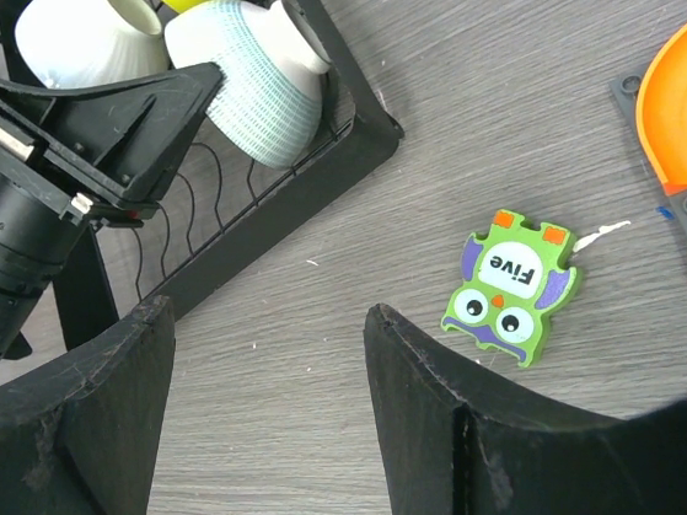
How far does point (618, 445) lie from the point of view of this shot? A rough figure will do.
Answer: ~5 centimetres
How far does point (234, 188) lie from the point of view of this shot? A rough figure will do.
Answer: ~40 centimetres
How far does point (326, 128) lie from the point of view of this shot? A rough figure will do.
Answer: ~35 centimetres
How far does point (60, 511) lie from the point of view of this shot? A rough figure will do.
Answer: ~7 centimetres
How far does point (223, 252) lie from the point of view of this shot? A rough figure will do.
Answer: ~33 centimetres
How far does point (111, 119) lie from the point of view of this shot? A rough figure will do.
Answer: ~26 centimetres
